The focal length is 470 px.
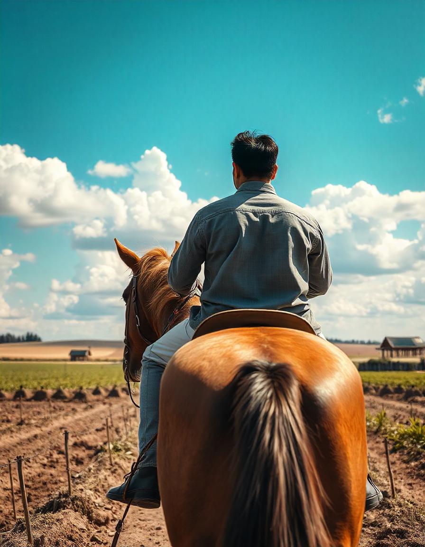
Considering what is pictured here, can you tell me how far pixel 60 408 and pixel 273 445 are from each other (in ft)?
88.2

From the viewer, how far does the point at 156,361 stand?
3143 millimetres

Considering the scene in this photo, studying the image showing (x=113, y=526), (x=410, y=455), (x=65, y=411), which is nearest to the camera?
(x=113, y=526)

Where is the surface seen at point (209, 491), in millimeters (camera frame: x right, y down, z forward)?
(-12, 858, 1859)

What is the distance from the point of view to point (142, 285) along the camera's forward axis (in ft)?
13.8

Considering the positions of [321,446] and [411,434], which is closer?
[321,446]

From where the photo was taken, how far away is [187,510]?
1910 millimetres

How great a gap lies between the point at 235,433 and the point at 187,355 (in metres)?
0.45

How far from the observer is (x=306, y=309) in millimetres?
2750

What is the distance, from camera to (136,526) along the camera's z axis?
8.19 m

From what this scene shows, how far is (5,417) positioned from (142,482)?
20773 mm

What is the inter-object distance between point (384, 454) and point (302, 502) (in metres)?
13.1

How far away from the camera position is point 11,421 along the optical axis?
66.0 feet

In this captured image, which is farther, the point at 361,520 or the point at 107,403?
the point at 107,403

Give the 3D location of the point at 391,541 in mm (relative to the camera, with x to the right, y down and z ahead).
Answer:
(2477, 3697, 6520)

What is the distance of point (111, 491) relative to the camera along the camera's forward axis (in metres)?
3.07

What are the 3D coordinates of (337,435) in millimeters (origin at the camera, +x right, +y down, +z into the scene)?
(507, 657, 1913)

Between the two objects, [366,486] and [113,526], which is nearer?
[366,486]

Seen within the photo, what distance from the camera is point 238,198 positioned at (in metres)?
2.80

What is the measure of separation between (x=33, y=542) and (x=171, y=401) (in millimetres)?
5769

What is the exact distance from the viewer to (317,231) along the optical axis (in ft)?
9.46

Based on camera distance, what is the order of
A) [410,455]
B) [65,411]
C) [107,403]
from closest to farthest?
[410,455], [65,411], [107,403]

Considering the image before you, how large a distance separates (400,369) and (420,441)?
67.1 metres
